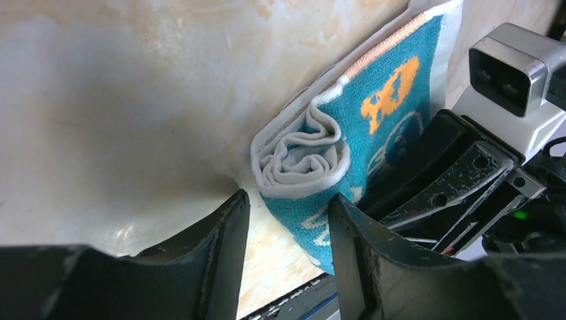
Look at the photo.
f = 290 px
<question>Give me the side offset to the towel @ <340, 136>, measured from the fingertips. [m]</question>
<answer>right by 0.026 m</answer>
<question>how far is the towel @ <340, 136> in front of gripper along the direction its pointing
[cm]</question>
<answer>~1.8 cm</answer>
